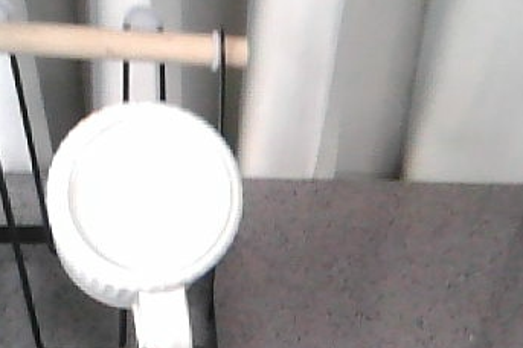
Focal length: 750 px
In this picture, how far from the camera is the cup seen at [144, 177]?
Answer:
0.304 m
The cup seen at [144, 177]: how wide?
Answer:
0.071 m
